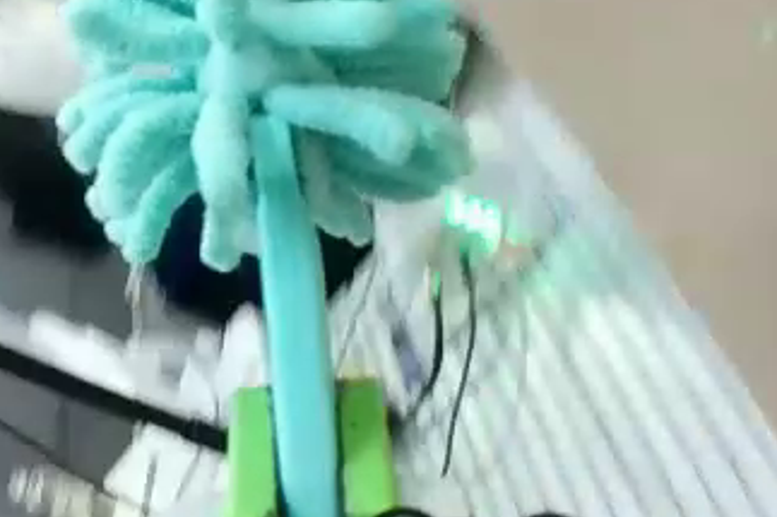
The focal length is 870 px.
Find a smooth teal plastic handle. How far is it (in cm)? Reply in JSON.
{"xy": [304, 422], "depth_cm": 13.7}
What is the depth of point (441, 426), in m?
0.932
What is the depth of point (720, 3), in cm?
64.5
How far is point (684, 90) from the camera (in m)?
0.650
